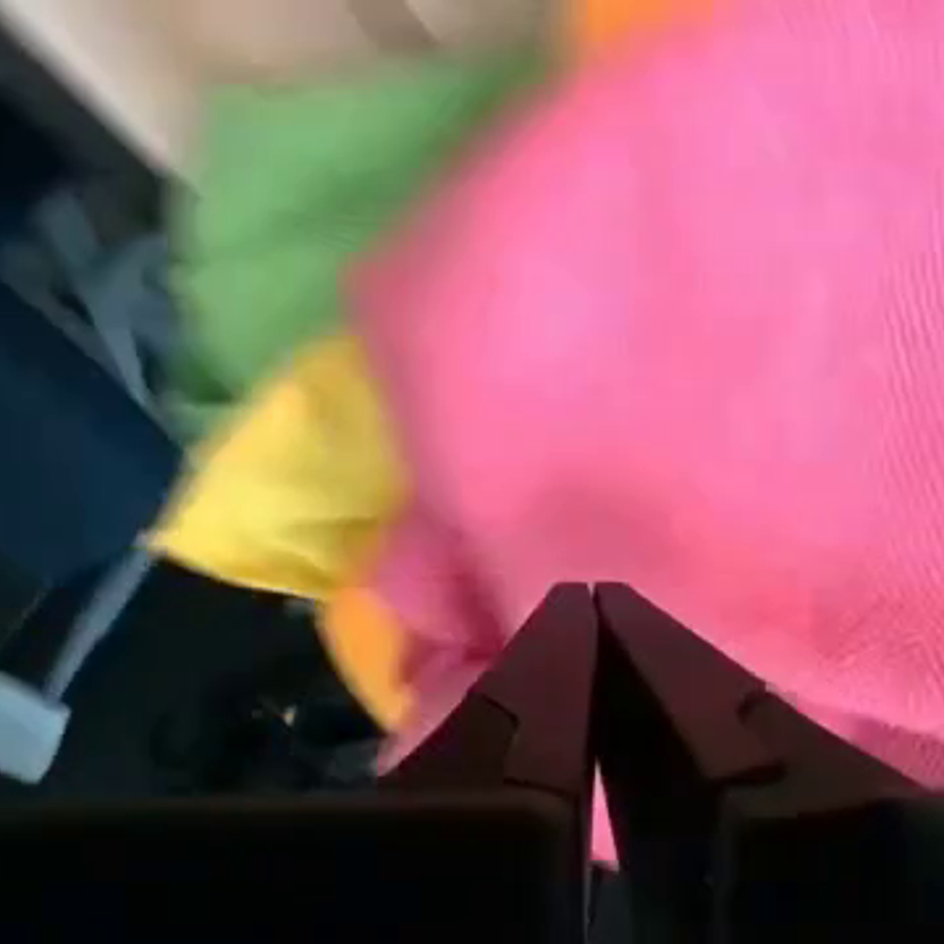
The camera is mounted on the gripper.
Operator question: is the pink microfiber towel located at 740,326 to the gripper's left in this view?
(A) No (B) Yes
Answer: A
In the picture from the camera on the wrist, what's the up/down difference between the green towel located at 326,153 and the gripper's direction line?
(A) down by 5.7 centimeters (B) up by 5.7 centimeters
Answer: B
In the approach direction, what's the distance between the fingertips and the green towel located at 326,153?
(A) 13.3 centimeters (B) 26.6 centimeters (C) 52.9 centimeters (D) 6.7 centimeters
Answer: A
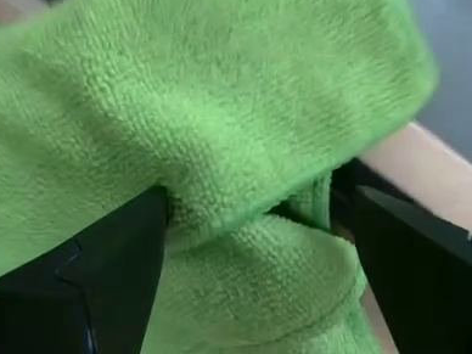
Operator question: is the green towel located at 228,63 to the gripper's left in this view?
(A) Yes (B) No
Answer: A
In the picture from the camera on the wrist, what's the up/down difference between the green towel located at 228,63 and the gripper's direction line?
(A) down by 3.7 centimeters (B) up by 3.7 centimeters
Answer: B
In the approach direction, what's the distance between the fingertips and the green towel located at 228,63?
Answer: 1.0 centimeters
